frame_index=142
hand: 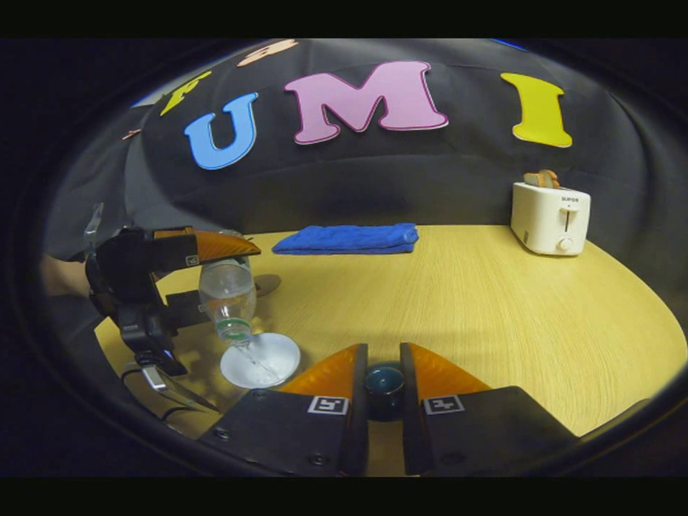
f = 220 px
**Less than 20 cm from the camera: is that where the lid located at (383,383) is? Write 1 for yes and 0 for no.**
1

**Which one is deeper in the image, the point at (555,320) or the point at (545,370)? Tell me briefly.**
The more distant is the point at (555,320).

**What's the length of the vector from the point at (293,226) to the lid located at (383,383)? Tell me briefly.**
Around 67 cm, point to point.

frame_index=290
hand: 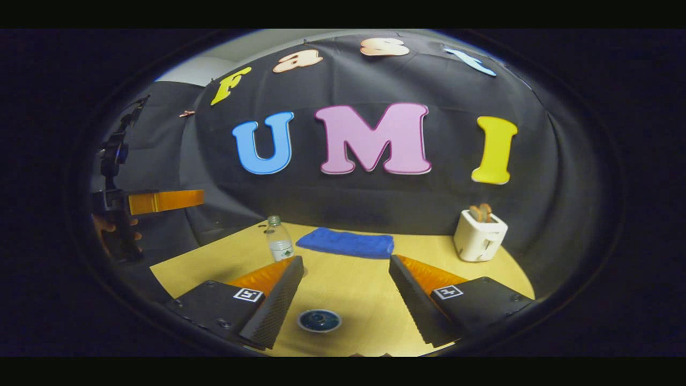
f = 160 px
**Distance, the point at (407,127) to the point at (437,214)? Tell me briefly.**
It's about 38 cm.

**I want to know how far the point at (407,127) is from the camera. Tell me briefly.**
Roughly 43 cm.

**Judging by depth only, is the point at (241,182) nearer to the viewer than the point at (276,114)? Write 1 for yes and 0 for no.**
0

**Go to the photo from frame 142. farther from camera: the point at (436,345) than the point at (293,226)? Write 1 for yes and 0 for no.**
0

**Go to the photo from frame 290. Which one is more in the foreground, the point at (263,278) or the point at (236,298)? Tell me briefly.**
Should be the point at (236,298).

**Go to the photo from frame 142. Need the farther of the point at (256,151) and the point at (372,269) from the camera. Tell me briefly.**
The point at (256,151), by depth.

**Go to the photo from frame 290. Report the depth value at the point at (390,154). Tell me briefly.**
I'd say 49 cm.

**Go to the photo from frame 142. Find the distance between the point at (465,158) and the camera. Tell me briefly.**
It's 41 cm away.

